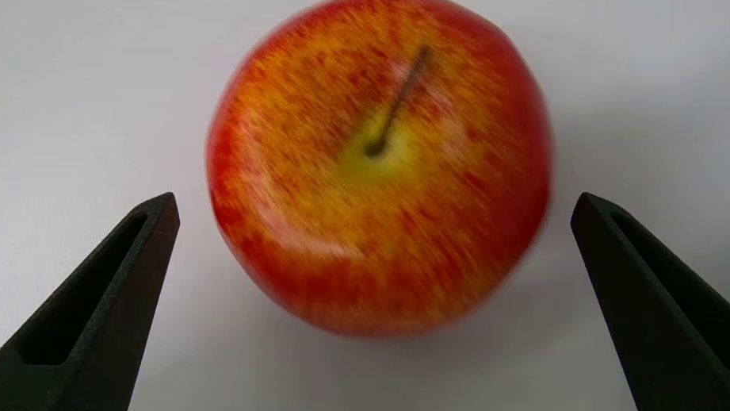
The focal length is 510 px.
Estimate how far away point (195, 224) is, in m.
0.173
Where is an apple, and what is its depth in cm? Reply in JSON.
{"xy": [379, 142], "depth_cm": 11.2}
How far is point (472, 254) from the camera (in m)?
0.111
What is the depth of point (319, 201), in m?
0.110
